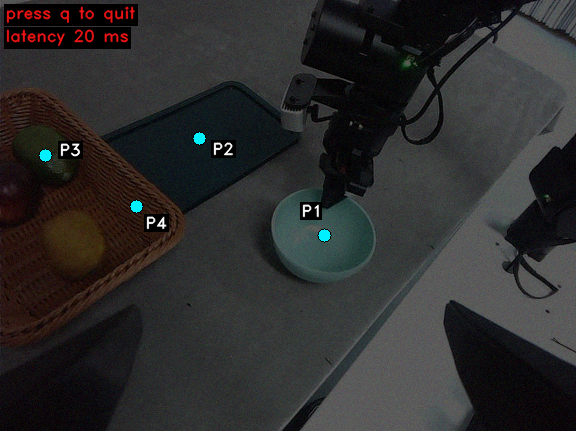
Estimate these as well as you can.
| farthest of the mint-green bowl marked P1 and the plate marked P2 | The plate |
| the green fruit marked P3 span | 7.3 cm |
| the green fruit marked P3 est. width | 5.0 cm |
